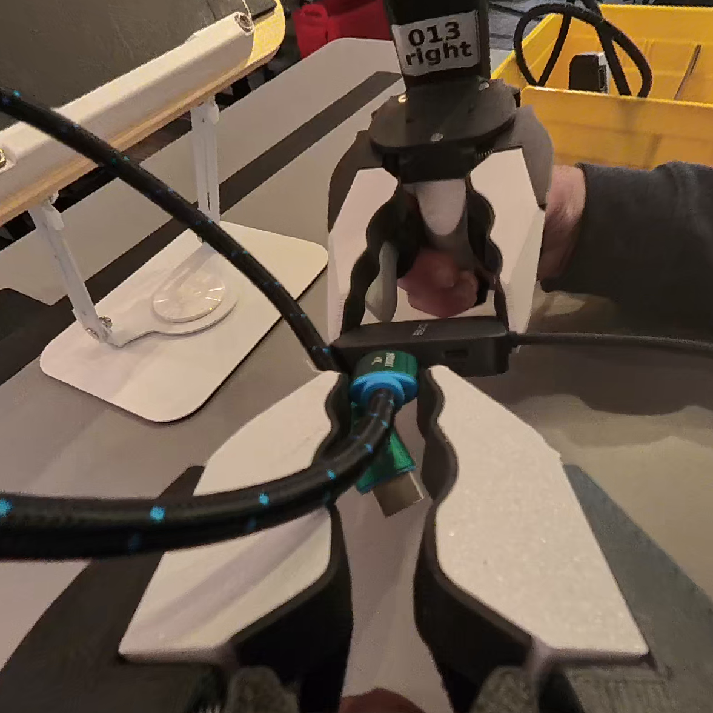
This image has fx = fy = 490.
Question: Measure how much further back the green HDMI plug at (380, 363) is relative to point (295, 666).
Options: 0.6 in | 1.2 in | 2.6 in
Answer: 2.6 in

Question: Give me the range from the camera to point (346, 461).
Options: 3.3 in | 2.1 in | 5.0 in
Answer: 3.3 in

Question: How far off is point (391, 667) from whoever took this picture?
Options: 4.6 in | 8.9 in | 17.0 in
Answer: 8.9 in

Question: Along the optical axis, what's the offset from point (488, 147) to point (25, 351)?
Options: 4.3 in | 7.6 in
Answer: 7.6 in

Question: Quick check: how far is point (182, 312) from the green HDMI plug at (380, 363)?
Options: 25.5 in | 12.9 in
Answer: 12.9 in

